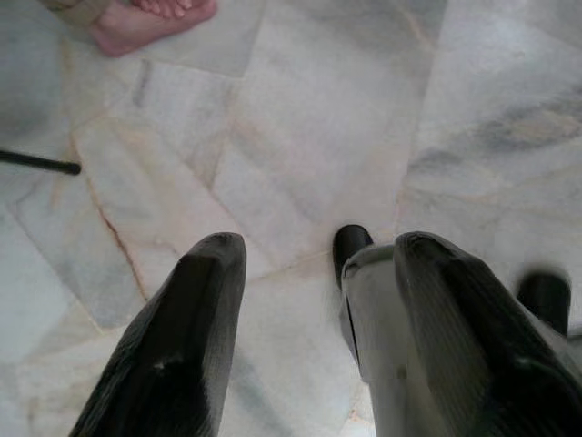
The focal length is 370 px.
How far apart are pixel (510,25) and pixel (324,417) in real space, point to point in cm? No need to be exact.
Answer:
Around 74 cm.
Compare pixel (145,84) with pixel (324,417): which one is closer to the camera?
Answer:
Going with pixel (324,417).
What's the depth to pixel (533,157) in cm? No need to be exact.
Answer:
60 cm from the camera.
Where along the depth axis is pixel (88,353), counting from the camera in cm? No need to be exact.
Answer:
67 cm.
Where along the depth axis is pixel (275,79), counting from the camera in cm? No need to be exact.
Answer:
68 cm.
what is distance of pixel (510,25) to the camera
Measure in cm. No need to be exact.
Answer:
About 64 cm from the camera.
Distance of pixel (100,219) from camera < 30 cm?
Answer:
No
